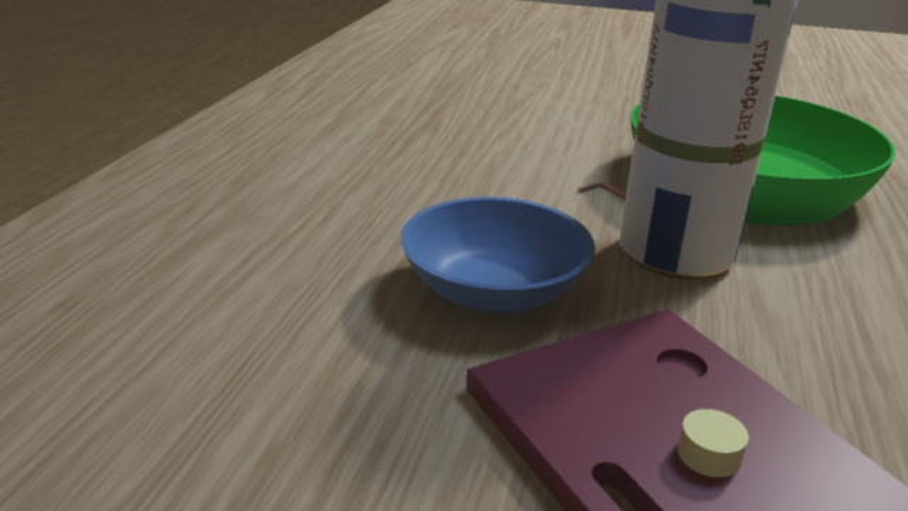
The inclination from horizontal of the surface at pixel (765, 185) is 77 deg.
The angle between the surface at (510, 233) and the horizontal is 51 deg.
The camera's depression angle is 29 deg.
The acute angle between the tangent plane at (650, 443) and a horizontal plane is 0 deg.
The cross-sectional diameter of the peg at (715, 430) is 1.9 cm.
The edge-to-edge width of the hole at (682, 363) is 1.8 cm.
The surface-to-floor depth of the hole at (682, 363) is 0.4 cm.
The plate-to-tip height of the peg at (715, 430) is 1.0 cm.
